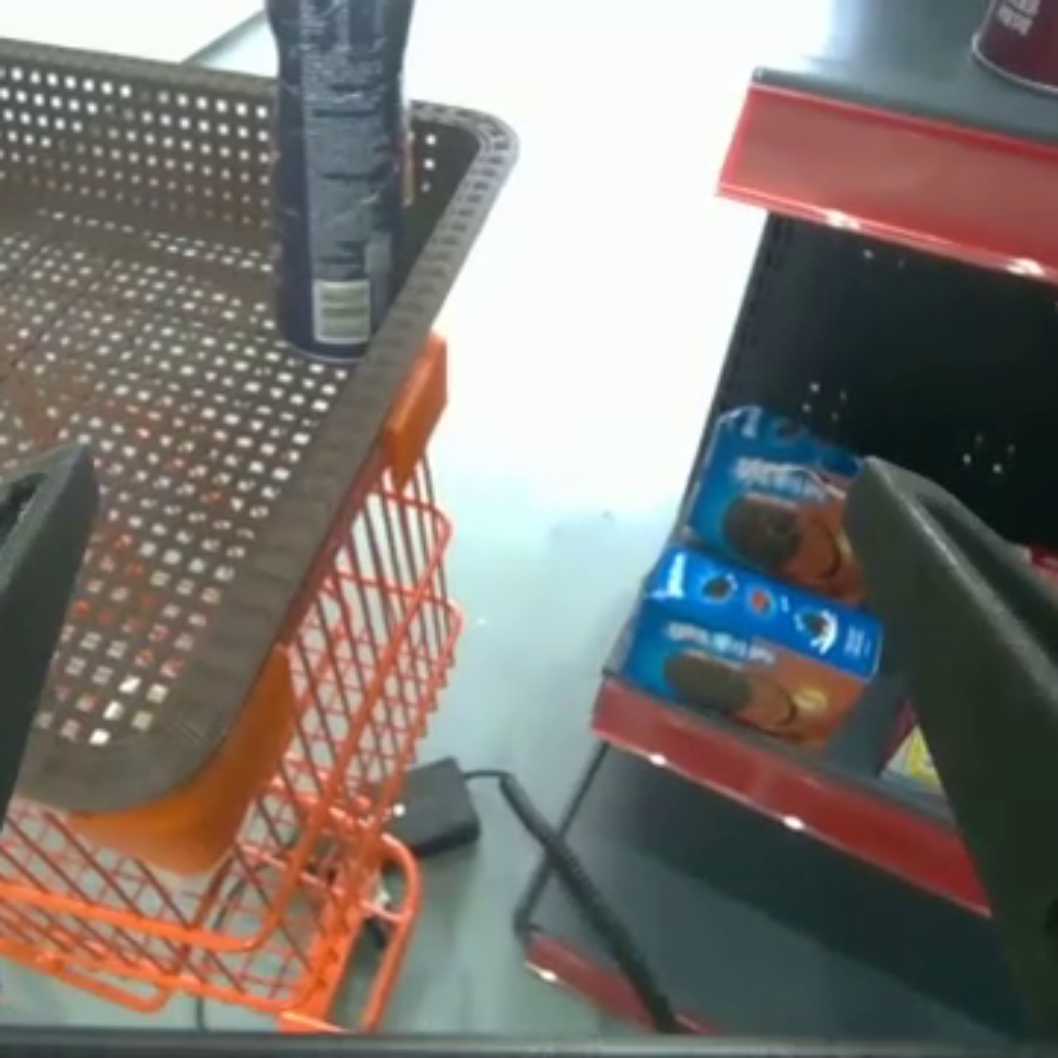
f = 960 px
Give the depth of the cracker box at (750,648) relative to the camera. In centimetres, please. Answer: about 56.4 centimetres
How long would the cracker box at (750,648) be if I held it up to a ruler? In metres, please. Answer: about 0.129 metres
